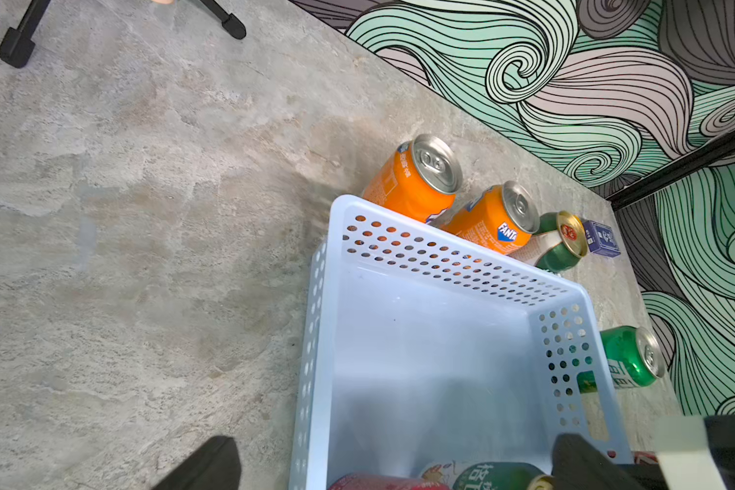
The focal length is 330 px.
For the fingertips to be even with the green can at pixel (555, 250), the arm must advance 26.3 cm.
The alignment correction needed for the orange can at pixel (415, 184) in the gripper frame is 1.7 cm to the right and 2.3 cm up.
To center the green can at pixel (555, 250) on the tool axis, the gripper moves 17.5 cm to the right and 6.0 cm down.
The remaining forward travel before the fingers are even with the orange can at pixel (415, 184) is 19.9 cm.
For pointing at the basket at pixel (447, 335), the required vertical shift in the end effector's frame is down.
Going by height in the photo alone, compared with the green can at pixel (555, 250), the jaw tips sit lower.
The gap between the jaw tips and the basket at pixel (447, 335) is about 27.0 cm.
